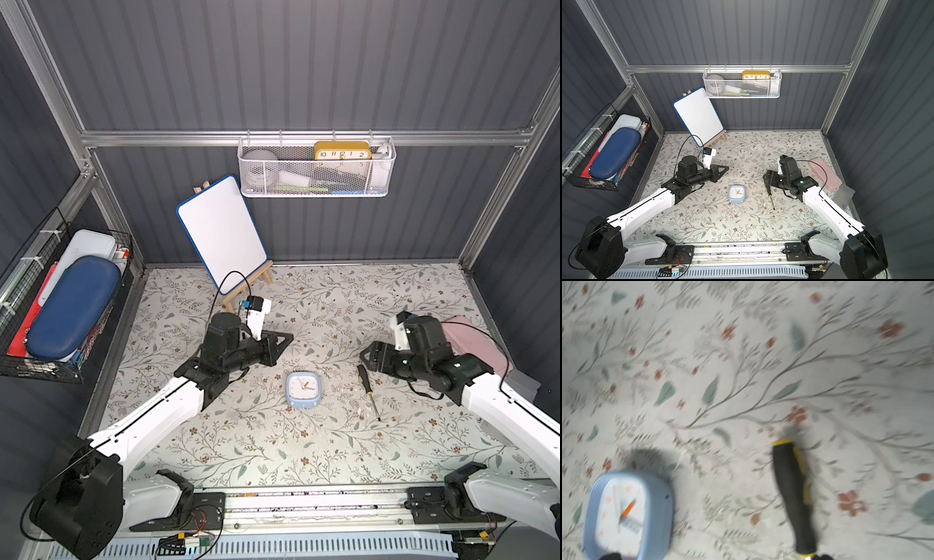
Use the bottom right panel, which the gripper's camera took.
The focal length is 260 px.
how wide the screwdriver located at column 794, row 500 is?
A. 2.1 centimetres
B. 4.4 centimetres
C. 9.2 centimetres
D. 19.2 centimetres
A.
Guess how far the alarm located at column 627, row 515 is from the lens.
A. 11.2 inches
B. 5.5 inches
A.
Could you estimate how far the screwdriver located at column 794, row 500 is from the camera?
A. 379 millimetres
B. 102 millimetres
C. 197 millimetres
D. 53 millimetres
C.
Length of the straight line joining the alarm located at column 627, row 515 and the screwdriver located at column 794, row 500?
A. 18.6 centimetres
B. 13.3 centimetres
A.
